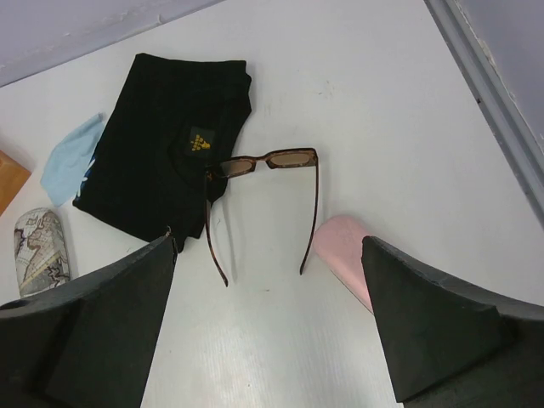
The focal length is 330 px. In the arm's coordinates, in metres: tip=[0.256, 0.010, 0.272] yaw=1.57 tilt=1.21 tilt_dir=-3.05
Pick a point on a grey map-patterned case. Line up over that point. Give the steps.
Grey map-patterned case: pixel (42, 267)
Spot straight below the gripper: (321, 285)
Offset right in the picture ≈ -0.372 m
Offset up in the picture ≈ 0.028 m
Picture right, in the arm's axes = (cos(yaw), sin(yaw)) = (cos(1.57), sin(1.57)) = (0.001, 1.000)
Picture up, in the arm's axes = (-sin(yaw), cos(yaw)) = (-1.000, 0.001)
Move = offset right · picture right + offset up · picture up = -0.372 · (0.001, 1.000) + 0.028 · (-1.000, 0.001) = (-0.028, -0.372) m
Goal = tip + move = (0.256, 0.010) + (-0.028, -0.372) = (0.228, -0.362) m
Distance to move = √((-0.028)² + (-0.372)²) = 0.373 m
Lined up already (within 0.02 m)? 0.373 ≥ 0.02, so no
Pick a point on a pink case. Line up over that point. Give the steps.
Pink case: pixel (338, 238)
Spot straight below the gripper: (321, 285)
Offset right in the picture ≈ 0.024 m
Offset up in the picture ≈ 0.049 m
Picture right, in the arm's axes = (cos(yaw), sin(yaw)) = (cos(1.57), sin(1.57)) = (0.001, 1.000)
Picture up, in the arm's axes = (-sin(yaw), cos(yaw)) = (-1.000, 0.001)
Move = offset right · picture right + offset up · picture up = 0.024 · (0.001, 1.000) + 0.049 · (-1.000, 0.001) = (-0.049, 0.024) m
Goal = tip + move = (0.256, 0.010) + (-0.049, 0.024) = (0.207, 0.034) m
Distance to move = √((-0.049)² + 0.024²) = 0.055 m
Lined up already (within 0.02 m)? 0.055 ≥ 0.02, so no
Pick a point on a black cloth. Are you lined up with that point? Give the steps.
Black cloth: pixel (180, 114)
Spot straight below the gripper: (321, 285)
Offset right in the picture ≈ -0.192 m
Offset up in the picture ≈ 0.247 m
Picture right, in the arm's axes = (cos(yaw), sin(yaw)) = (cos(1.57), sin(1.57)) = (0.001, 1.000)
Picture up, in the arm's axes = (-sin(yaw), cos(yaw)) = (-1.000, 0.001)
Move = offset right · picture right + offset up · picture up = -0.192 · (0.001, 1.000) + 0.247 · (-1.000, 0.001) = (-0.247, -0.192) m
Goal = tip + move = (0.256, 0.010) + (-0.247, -0.192) = (0.009, -0.182) m
Distance to move = √((-0.247)² + (-0.192)²) = 0.313 m
Lined up (within 0.02 m)? 0.313 ≥ 0.02, so no
